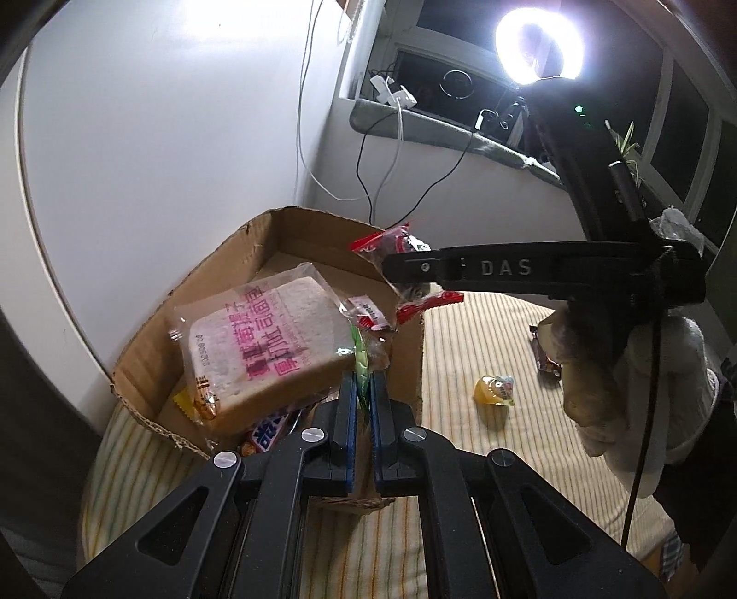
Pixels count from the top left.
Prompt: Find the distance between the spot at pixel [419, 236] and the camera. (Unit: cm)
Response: 69.5 centimetres

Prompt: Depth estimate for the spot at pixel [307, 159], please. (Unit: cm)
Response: 51.0 centimetres

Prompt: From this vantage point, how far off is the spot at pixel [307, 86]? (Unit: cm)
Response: 35.5 centimetres

